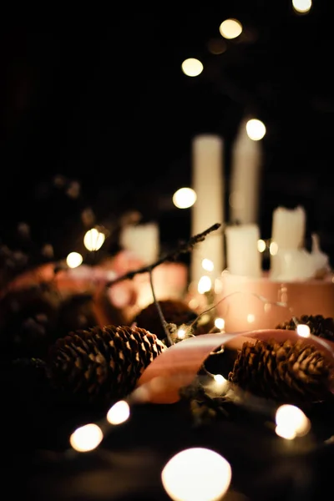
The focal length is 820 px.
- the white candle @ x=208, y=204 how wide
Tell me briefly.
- Approximately 27 mm.
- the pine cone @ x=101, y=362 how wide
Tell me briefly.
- Approximately 46 mm.
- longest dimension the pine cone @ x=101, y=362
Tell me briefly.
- Roughly 72 mm at its longest.
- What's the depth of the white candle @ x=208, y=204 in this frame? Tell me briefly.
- Close to 776 mm.
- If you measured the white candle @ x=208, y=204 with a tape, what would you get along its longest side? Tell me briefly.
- It's about 141 mm long.
